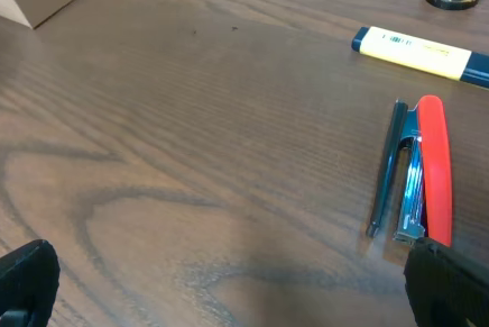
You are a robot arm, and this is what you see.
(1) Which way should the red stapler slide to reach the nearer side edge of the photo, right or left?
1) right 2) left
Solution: 1
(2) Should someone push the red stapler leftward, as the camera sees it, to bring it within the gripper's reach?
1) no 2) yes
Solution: 2
